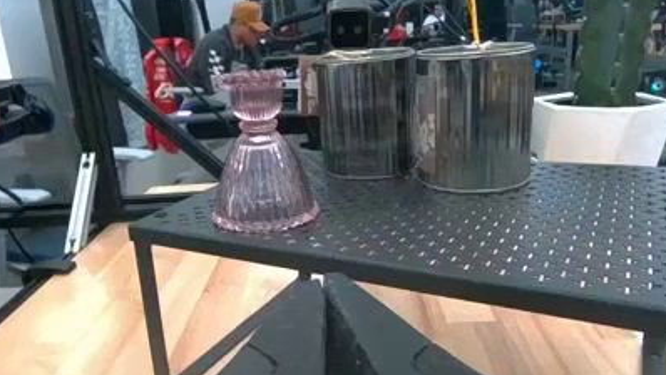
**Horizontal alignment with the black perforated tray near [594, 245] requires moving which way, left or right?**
Right

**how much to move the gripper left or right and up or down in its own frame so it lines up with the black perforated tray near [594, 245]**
Right 14.6 cm and down 5.5 cm

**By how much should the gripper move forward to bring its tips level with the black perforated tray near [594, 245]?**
Approx. 14.4 cm

